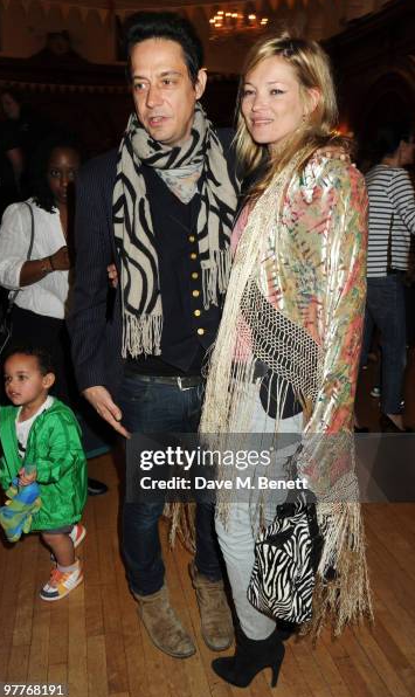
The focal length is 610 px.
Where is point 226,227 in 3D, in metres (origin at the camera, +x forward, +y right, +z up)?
(1.68, 0.05, 0.33)

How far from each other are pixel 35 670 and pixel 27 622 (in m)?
0.25

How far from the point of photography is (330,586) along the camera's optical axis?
171cm

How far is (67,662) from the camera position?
191 cm

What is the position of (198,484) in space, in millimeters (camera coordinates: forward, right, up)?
(1977, -30, -440)

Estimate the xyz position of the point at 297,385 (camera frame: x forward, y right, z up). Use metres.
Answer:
(1.54, 0.23, -0.09)

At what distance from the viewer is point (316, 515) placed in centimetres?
153

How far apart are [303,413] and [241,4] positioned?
9184mm

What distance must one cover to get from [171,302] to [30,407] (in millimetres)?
843

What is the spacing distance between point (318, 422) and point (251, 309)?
320 millimetres

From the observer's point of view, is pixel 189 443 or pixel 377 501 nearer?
pixel 189 443

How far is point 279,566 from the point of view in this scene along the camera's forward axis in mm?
1521

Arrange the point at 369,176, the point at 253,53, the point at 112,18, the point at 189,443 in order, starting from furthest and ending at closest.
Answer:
the point at 112,18 > the point at 369,176 > the point at 189,443 > the point at 253,53

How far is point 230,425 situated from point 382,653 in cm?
98

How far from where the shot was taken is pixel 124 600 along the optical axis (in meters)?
2.23

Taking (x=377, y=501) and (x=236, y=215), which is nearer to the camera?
(x=236, y=215)

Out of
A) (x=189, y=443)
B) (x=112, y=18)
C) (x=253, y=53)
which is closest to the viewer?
(x=253, y=53)

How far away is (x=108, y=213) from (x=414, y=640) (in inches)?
65.8

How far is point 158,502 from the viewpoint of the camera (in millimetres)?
1918

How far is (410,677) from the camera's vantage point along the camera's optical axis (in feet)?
6.10

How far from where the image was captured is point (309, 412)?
5.19ft

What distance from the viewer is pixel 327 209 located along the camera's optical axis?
137 cm

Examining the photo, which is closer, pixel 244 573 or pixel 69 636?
pixel 244 573
